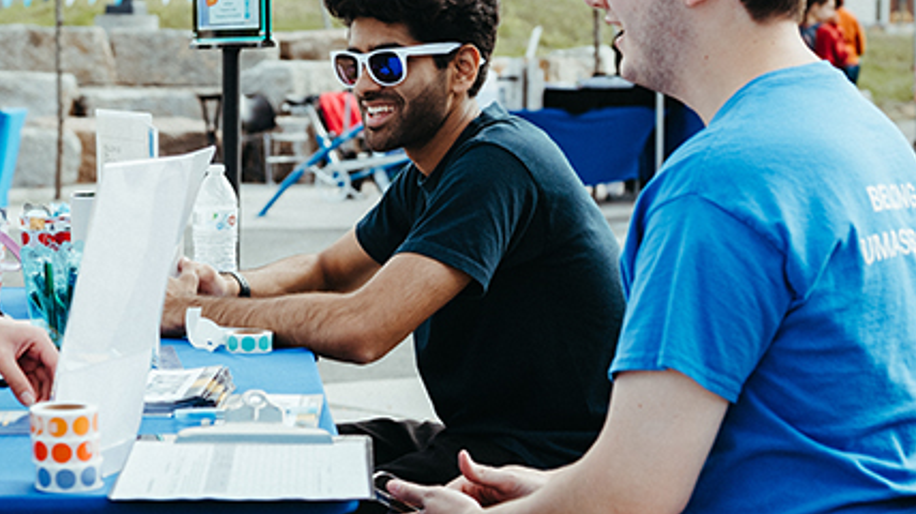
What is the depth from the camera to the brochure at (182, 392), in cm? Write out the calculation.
Edges: (144, 392), (233, 386)
Real size across the view: about 13.8 cm
Size in the image = sqrt((233 - 144)^2 + (392 - 386)^2) = 89 px
Focal length: about 1560 px
Distance = focal length * real size / size in the image = 1560 * 13.8 / 89 = 241.9 cm
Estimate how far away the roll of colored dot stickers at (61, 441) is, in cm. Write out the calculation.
Edges: (65, 402), (65, 492)
Real size across the view: about 10.5 cm
Size in the image = 492 - 402 = 90 px
Distance = focal length * real size / size in the image = 1560 * 10.5 / 90 = 182.0 cm
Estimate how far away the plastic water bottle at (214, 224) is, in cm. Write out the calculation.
Edges: (219, 164), (216, 271)
Real size across the view: about 23.0 cm
Size in the image = sqrt((219 - 216)^2 + (271 - 164)^2) = 107 px
Distance = focal length * real size / size in the image = 1560 * 23.0 / 107 = 335.3 cm
